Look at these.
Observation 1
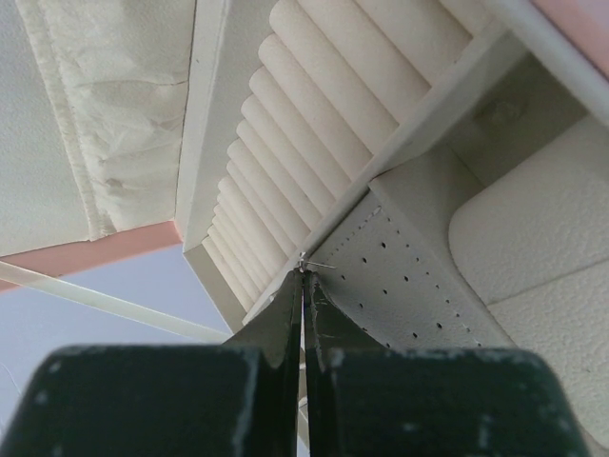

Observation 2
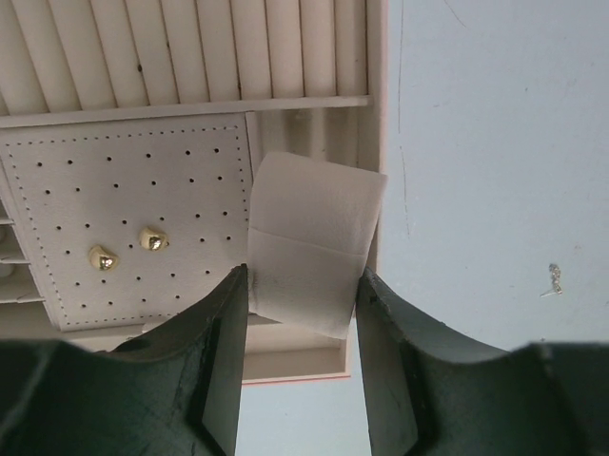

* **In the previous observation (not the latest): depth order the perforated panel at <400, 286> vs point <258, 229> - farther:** Point <258, 229>
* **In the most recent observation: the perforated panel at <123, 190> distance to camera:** 16 centimeters
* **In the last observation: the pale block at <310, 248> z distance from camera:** 14 centimeters
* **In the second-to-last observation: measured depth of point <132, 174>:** 18 centimeters
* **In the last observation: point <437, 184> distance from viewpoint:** 25 centimeters
